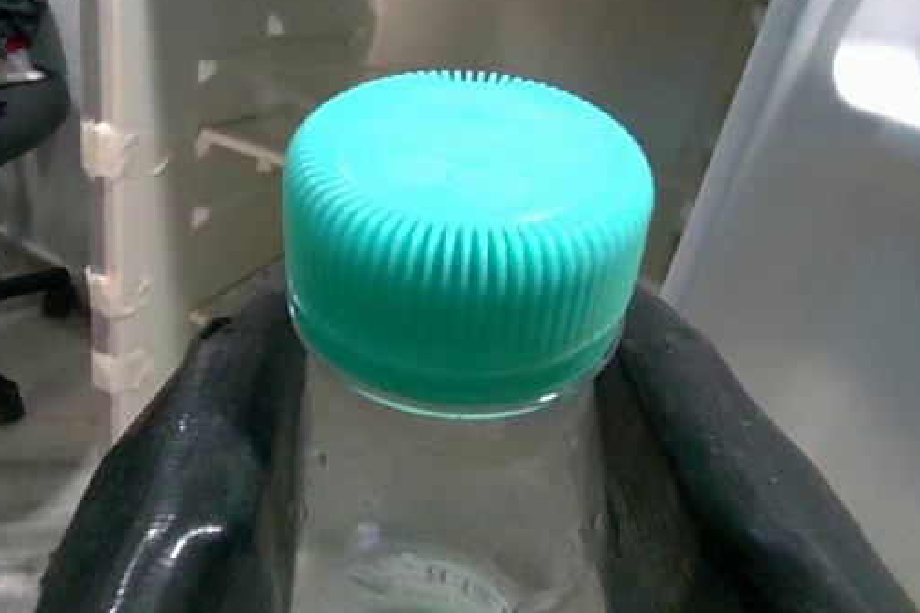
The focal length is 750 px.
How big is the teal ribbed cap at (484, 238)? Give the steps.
True size ≈ 3.2 cm
Endpoints: (286, 238), (644, 238)
Apparent size = 644 - 286 = 358 px
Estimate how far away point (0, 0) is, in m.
1.102
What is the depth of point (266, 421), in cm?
6.3
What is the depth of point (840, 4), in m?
0.189
